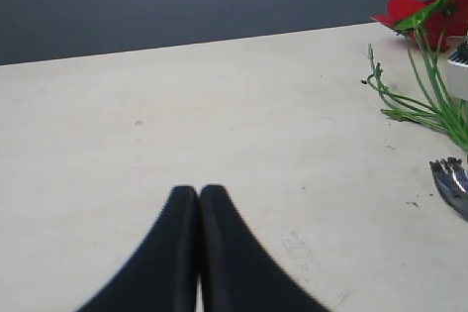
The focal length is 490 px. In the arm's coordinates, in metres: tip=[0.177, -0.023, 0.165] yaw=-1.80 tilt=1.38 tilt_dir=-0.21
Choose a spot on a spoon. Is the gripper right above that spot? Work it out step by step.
Spoon: at (463, 189)
Where the gripper would land: below the picture
Gap right in the picture ≈ 0.201 m
Gap up in the picture ≈ 0.206 m
Picture right, in the arm's axes = (cos(yaw), sin(yaw)) = (cos(-1.80), sin(-1.80)) = (-0.227, -0.974)
Picture up, in the arm's axes = (-sin(yaw), cos(yaw)) = (0.974, -0.227)
Move = gap right × picture right + gap up × picture up = 0.201 × (-0.227, -0.974) + 0.206 × (0.974, -0.227) = (0.155, -0.243) m
New position = tip + move = (0.177, -0.023) + (0.155, -0.243) = (0.332, -0.266) m
Distance to move = √(0.155² + (-0.243)²) = 0.288 m
Lined up (within 0.02 m)? 0.288 ≥ 0.02, so no
